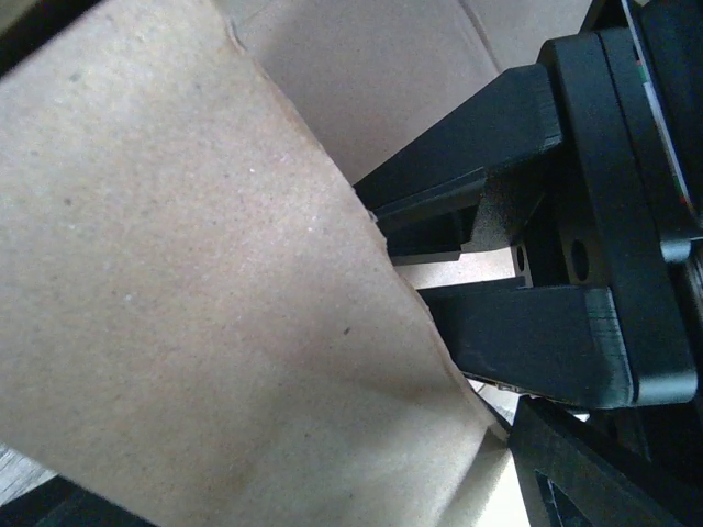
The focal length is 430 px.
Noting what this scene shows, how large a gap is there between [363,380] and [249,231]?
3.3 centimetres

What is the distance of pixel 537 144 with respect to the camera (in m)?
0.08

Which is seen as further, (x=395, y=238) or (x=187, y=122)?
(x=395, y=238)

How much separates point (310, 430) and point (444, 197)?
0.176 feet

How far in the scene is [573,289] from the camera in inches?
2.75

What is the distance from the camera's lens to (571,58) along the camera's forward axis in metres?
0.08

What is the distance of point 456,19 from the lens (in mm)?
153

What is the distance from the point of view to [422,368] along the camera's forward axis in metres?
0.08

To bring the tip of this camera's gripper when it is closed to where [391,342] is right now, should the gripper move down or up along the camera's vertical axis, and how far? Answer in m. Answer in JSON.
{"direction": "up", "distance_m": 0.021}

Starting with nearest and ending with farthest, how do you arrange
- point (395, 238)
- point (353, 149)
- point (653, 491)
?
point (653, 491) < point (395, 238) < point (353, 149)

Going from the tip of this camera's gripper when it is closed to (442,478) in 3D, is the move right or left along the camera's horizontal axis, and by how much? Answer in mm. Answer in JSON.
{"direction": "right", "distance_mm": 17}

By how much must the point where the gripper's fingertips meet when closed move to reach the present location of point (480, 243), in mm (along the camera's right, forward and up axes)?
(37, 35, 42)

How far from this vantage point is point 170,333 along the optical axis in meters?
0.07

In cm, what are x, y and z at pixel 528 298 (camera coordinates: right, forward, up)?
(2.9, 7.3, -0.5)

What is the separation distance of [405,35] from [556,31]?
0.228 ft

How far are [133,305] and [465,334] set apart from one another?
0.06 m

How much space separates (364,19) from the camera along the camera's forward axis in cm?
14.1

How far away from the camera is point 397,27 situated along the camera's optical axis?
146mm

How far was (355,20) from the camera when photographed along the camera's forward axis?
5.50 inches

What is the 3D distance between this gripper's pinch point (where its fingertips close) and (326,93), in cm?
10.4

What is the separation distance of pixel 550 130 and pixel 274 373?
0.07m

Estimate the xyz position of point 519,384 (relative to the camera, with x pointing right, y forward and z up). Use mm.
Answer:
(28, 72, -20)

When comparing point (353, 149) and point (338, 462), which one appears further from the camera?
point (353, 149)

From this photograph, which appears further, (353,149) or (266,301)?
(353,149)

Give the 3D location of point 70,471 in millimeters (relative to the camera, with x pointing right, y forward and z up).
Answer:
(-39, 59, -28)

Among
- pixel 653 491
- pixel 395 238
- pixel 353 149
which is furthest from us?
pixel 353 149
